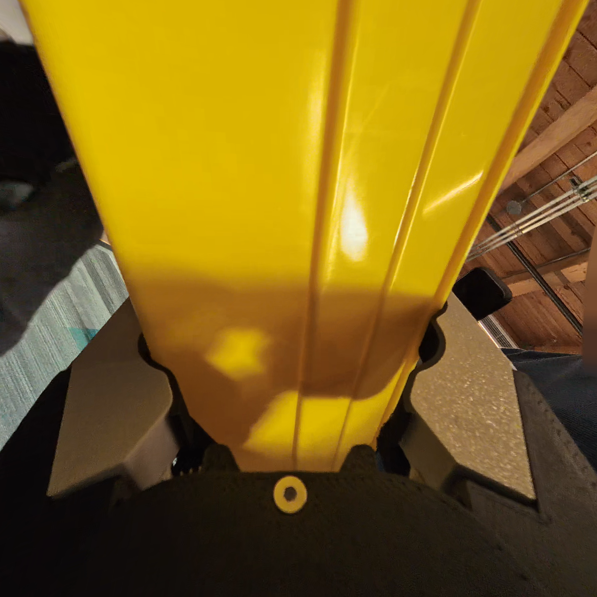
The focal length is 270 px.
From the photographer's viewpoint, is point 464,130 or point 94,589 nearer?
point 94,589

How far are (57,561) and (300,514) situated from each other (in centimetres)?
4.0

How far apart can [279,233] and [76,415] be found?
0.220 feet

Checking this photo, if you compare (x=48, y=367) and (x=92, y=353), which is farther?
(x=48, y=367)

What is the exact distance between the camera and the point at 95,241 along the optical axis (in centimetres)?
15.3

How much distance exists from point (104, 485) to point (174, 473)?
0.048 metres

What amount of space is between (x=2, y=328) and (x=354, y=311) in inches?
7.22

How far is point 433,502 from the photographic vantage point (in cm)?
4.8

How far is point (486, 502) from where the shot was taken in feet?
0.170

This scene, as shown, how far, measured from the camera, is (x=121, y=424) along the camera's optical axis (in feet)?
0.207

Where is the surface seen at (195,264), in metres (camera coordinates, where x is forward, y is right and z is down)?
(0.070, -0.026, -0.009)

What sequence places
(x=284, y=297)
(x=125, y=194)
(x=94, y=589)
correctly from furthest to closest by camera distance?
(x=284, y=297) → (x=125, y=194) → (x=94, y=589)

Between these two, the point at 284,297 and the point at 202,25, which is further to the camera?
the point at 284,297

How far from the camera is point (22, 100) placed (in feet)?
0.348

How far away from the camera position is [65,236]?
5.19 inches

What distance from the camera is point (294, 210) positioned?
68 mm

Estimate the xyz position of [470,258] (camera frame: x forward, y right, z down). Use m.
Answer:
(2.981, 1.832, -0.421)

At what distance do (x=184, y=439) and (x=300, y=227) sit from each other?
0.216 ft

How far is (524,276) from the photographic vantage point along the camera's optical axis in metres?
2.714

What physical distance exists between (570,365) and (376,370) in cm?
35.0

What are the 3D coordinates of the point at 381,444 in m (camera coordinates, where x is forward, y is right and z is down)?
(0.152, 0.046, 0.081)

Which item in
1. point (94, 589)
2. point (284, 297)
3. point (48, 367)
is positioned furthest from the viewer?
point (48, 367)

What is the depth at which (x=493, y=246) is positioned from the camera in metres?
2.502
